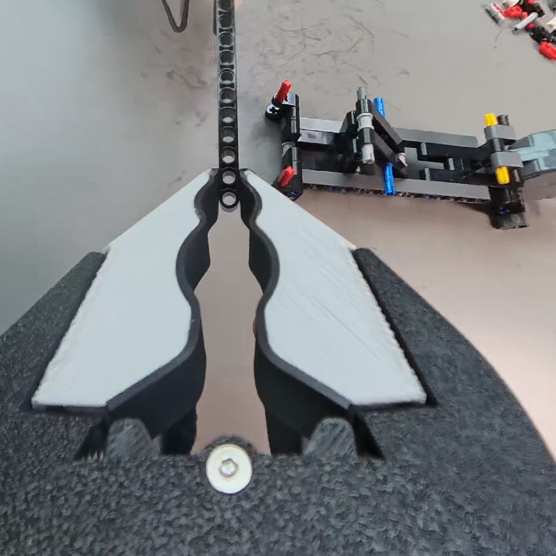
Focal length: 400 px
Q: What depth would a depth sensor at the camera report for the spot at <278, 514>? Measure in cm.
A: I'd estimate 5.3 centimetres.
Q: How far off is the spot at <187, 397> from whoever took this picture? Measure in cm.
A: It's roughly 7.7 centimetres from the lens.
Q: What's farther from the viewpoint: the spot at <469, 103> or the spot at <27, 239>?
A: The spot at <469, 103> is more distant.
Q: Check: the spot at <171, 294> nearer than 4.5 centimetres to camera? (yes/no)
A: no
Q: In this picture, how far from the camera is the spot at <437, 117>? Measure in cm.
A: Around 26.1 centimetres.
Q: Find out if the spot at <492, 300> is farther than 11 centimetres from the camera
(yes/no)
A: yes
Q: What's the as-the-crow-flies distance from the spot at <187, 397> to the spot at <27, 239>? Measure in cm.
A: I get 12.3 centimetres.
